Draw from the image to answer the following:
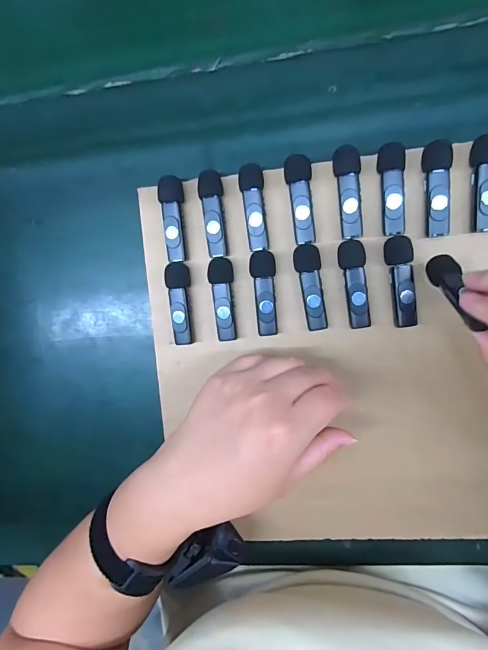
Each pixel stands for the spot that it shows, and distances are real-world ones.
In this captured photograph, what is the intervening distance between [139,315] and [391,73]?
0.883 feet

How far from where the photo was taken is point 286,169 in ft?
0.904

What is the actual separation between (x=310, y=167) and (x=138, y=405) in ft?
0.778

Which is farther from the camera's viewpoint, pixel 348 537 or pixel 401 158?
pixel 348 537

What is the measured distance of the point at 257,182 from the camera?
27.9 centimetres

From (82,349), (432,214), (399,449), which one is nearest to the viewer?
(432,214)

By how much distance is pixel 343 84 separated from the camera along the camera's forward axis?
10.96 inches

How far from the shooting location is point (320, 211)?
28.2 cm

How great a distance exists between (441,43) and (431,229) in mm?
140

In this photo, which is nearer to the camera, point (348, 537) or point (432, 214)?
point (432, 214)

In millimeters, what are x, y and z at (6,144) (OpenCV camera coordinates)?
(-211, -160, 329)

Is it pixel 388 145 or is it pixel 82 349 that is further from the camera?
pixel 82 349

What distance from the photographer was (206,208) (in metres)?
0.283

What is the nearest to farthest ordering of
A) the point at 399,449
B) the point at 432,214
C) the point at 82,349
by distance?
1. the point at 432,214
2. the point at 399,449
3. the point at 82,349

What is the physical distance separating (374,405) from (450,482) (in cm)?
8.2

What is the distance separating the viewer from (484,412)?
0.901ft

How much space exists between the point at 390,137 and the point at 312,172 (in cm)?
5.9

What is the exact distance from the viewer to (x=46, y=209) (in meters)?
0.321

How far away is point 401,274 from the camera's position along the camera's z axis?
0.270 metres

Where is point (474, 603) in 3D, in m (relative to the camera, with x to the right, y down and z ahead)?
(0.192, 0.232, 0.309)

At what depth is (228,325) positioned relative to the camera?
287mm

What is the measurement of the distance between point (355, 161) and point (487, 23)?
14.1cm

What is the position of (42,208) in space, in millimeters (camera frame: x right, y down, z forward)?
(-174, -101, 321)
